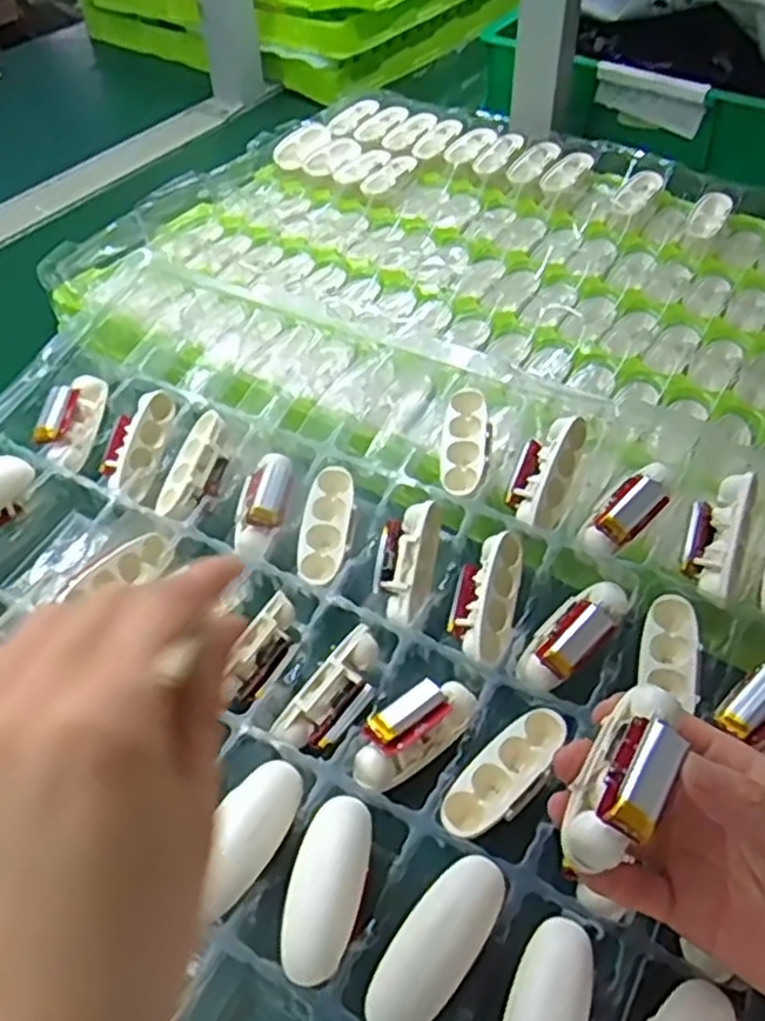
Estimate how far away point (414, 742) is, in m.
0.334
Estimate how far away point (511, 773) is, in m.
0.323
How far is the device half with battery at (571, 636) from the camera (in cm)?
36.3
